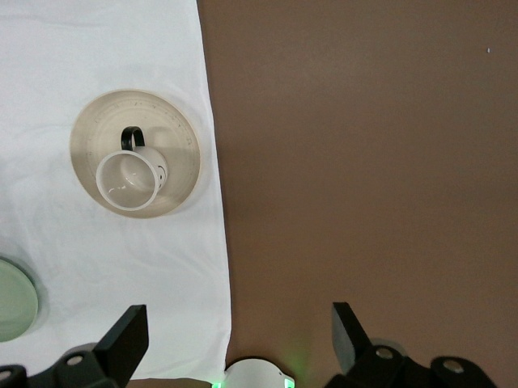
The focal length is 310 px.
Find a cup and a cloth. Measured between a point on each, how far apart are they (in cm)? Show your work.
Cup: at (132, 174), depth: about 56.2 cm
Cloth: at (95, 262), depth: about 61.3 cm
Offset across the image: about 19.5 cm
Depth offset = 61.3 - 56.2 = 5.1 cm
Straight-line distance = sqrt(offset across the image^2 + depth offset^2) = sqrt(19.5^2 + 5.1^2) = 20.2 cm
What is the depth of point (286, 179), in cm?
57.7
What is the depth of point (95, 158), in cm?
55.2
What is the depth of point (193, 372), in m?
0.691
